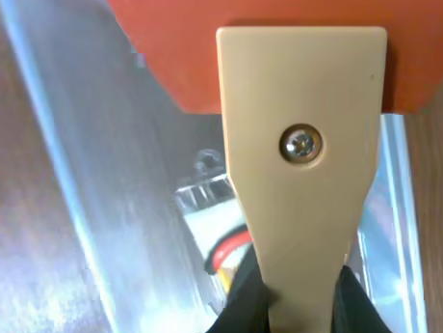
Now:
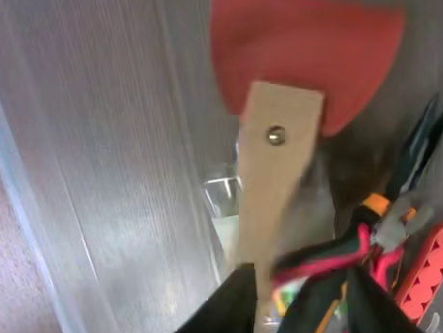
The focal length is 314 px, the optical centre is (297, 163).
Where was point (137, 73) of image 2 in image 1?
[119, 120]
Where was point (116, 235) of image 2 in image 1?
[105, 247]
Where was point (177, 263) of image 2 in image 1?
[157, 263]
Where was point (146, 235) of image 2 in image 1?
[131, 243]
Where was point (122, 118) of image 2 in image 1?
[109, 153]
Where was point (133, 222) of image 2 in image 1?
[119, 234]
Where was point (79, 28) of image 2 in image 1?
[75, 92]
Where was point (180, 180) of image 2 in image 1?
[156, 196]
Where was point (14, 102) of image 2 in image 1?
[21, 150]
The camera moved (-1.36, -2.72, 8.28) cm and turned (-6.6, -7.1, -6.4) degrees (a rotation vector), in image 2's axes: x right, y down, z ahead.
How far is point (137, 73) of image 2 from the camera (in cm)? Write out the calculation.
Same point in image 1: (119, 120)
Lens distortion: small
Without the rotation = (119, 120) rotated by (6.6, 7.1, 6.4) degrees = (171, 69)
Shift in x = 171 − 137 = 34 px
Pixels from centre = 171 − 297 = -126 px
Depth = (focal length × move right − pixels from centre × move ahead) ÷ shift = (314 × (-1.36) − (-126) × 8.28) ÷ 34 = (-427.04 − (-1043.28)) ÷ 34 = 616.24 ÷ 34 = 18.1 cm
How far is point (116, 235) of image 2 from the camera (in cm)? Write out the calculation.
Same point in image 1: (105, 247)
Lens distortion: small
Without the rotation = (105, 247) rotated by (6.6, 7.1, 6.4) degrees = (153, 187)
Shift in y = 187 − 235 = -48 px
Pixels from centre = 187 − 163 = 24 px
Depth = (focal length × move down − pixels from centre × move ahead) ÷ shift = (314 × (-2.72) − 24 × 8.28) ÷ (-48) = (-854.08 − 198.72) ÷ (-48) = -1052.8 ÷ (-48) = 21.9 cm
